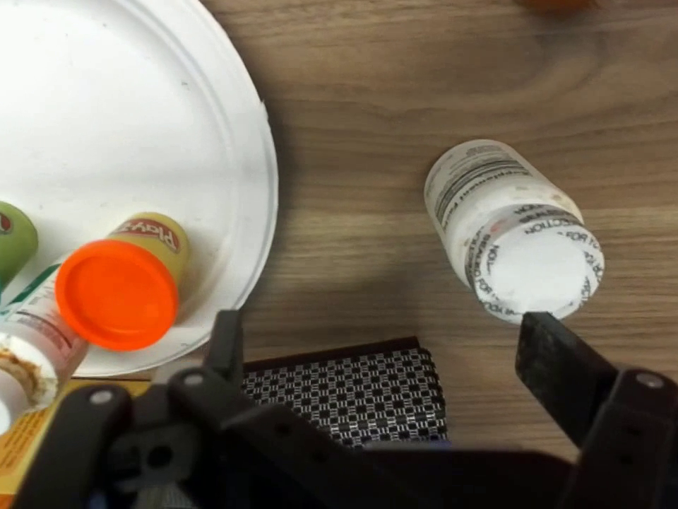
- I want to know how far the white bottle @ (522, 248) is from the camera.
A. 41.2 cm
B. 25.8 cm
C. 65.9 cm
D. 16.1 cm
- D. 16.1 cm
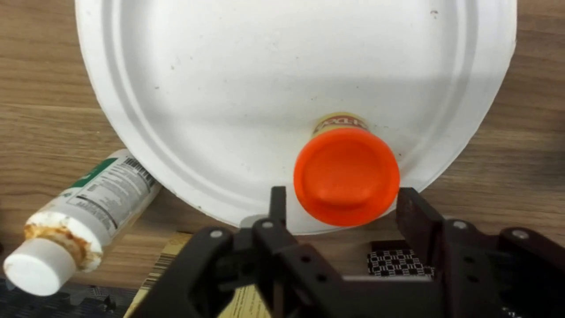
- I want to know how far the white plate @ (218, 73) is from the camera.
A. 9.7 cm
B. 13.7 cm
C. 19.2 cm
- C. 19.2 cm
